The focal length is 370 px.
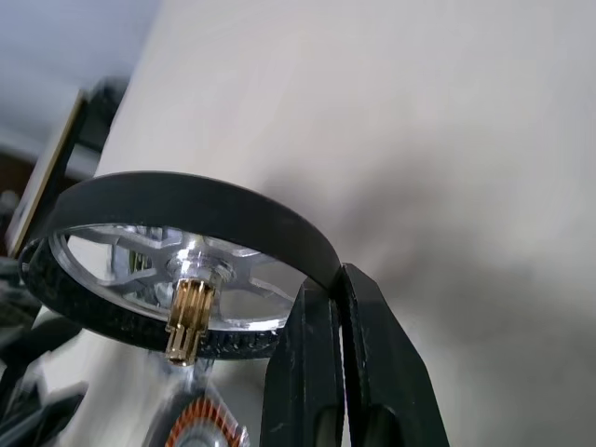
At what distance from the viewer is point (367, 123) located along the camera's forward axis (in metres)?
0.185

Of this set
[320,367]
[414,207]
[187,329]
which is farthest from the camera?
[414,207]

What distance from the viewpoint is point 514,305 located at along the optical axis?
109 mm

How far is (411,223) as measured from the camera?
144 mm

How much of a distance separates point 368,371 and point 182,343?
6.3 centimetres

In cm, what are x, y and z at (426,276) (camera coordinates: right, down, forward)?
(4.7, 1.9, 13.2)

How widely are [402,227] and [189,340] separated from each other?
89 millimetres

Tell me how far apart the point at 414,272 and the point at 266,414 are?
3.54 inches

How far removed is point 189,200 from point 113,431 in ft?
0.971

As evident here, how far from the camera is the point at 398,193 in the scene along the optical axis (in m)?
0.154

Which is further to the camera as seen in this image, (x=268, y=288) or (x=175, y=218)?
(x=268, y=288)

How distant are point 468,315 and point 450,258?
2.0cm

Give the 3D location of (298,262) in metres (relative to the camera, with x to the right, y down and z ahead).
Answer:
(0.001, 0.008, 0.078)

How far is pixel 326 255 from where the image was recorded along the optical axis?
87 millimetres

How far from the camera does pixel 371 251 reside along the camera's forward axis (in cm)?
15.3

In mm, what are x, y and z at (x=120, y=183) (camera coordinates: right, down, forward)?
(-37, -8, 78)

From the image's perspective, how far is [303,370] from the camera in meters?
0.064

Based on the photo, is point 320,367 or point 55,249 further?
point 55,249

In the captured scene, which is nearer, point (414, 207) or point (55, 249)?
point (55, 249)

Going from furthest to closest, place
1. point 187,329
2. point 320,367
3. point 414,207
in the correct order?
point 414,207, point 187,329, point 320,367

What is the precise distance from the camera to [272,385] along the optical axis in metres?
0.065

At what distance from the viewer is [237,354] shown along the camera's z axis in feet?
0.484

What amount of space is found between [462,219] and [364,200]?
4.6 centimetres
